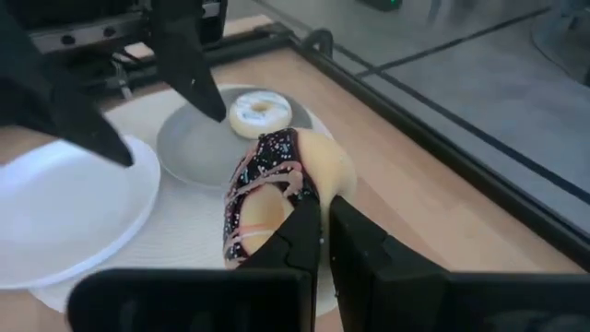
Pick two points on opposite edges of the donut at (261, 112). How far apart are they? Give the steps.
Real size ≈ 8.1 cm
Edge pixels: (229, 124), (287, 102)
Size in pixels = sqrt((287 - 229)^2 + (124 - 102)^2) = 62 px
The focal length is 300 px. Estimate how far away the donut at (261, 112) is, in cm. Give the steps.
Depth = focal length * real size / size in pixels = 300 * 8.1 / 62 = 39.2 cm
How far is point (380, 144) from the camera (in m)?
0.39
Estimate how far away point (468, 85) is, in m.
2.06
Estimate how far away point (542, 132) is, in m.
1.69
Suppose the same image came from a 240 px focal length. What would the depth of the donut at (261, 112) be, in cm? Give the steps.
Depth = focal length * real size / size in pixels = 240 * 8.1 / 62 = 31.4 cm
